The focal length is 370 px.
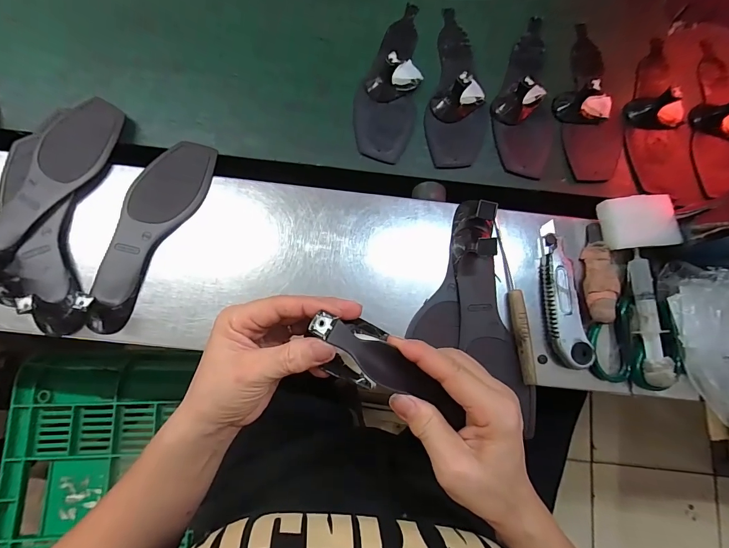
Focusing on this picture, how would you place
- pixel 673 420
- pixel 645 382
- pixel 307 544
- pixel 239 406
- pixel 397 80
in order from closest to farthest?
pixel 307 544 → pixel 239 406 → pixel 645 382 → pixel 397 80 → pixel 673 420

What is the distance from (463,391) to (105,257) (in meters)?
0.389

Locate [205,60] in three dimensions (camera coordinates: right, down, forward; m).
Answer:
(-0.210, -0.282, 0.486)

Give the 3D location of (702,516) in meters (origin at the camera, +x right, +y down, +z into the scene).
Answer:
(1.096, 0.784, 1.173)

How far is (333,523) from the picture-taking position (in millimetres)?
233

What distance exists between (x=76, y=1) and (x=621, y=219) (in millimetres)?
730

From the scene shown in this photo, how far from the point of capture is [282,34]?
496 mm

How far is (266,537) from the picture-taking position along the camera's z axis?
21.6cm

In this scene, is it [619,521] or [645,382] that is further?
[619,521]

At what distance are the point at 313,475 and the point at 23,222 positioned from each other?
1.334 ft

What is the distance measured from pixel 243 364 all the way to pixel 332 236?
0.676 feet

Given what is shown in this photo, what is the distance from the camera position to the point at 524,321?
0.392 m

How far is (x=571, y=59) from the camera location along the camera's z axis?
50.7 centimetres

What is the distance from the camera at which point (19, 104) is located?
45.7 cm

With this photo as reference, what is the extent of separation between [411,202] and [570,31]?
1.131ft

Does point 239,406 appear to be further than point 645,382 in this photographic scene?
No

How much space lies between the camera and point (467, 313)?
39.7 centimetres

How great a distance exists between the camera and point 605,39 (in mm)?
494

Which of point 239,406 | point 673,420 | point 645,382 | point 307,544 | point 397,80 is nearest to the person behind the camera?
point 307,544

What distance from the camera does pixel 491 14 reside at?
1.650ft

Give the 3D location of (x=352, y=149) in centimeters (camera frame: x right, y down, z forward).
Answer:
(-1.5, -15.7, 45.9)

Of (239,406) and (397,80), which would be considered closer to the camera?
(239,406)

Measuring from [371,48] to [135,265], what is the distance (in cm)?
40.1
